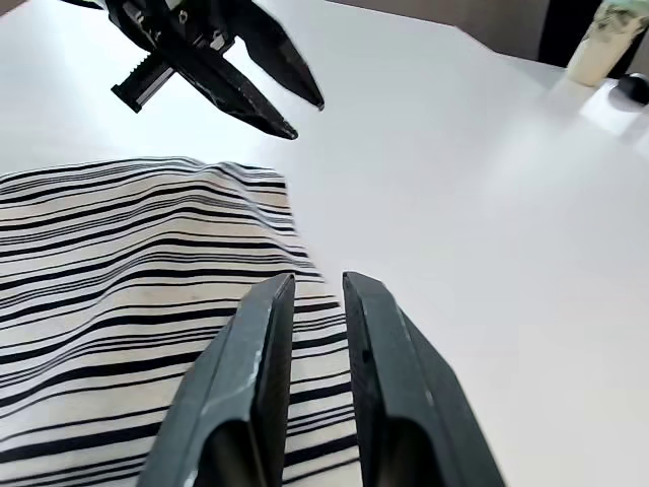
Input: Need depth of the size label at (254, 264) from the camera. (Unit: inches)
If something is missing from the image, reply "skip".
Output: skip
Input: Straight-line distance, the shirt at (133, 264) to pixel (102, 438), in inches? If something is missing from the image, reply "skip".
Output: I'd say 3.4 inches.
